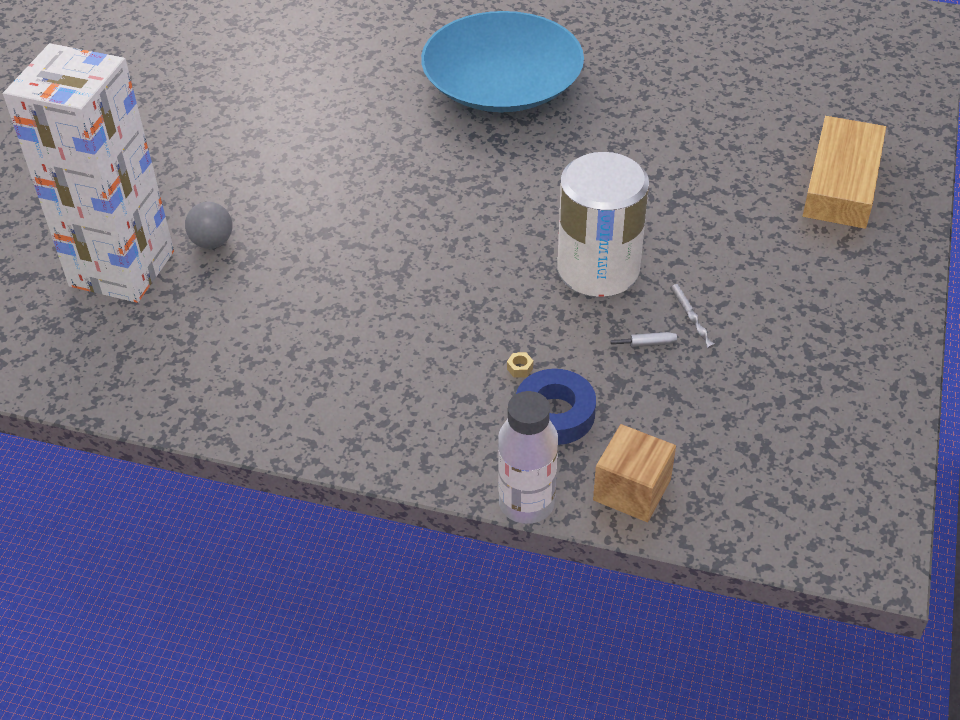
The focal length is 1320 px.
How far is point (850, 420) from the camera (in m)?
1.07
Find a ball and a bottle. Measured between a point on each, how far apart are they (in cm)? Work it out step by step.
Ball: at (208, 225), depth: about 118.7 cm
Bottle: at (527, 459), depth: about 94.8 cm
Gap across the image: about 33.8 cm
Depth gap = 118.7 - 94.8 = 23.9 cm
Straight-line distance = sqrt(gap across the image^2 + depth gap^2) = sqrt(33.8^2 + 23.9^2) = 41.4 cm
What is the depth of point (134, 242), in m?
1.14
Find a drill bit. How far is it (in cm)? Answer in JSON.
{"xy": [691, 314], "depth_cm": 114.6}
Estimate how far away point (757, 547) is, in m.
0.99
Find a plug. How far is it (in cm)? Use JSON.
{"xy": [648, 339], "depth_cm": 112.1}
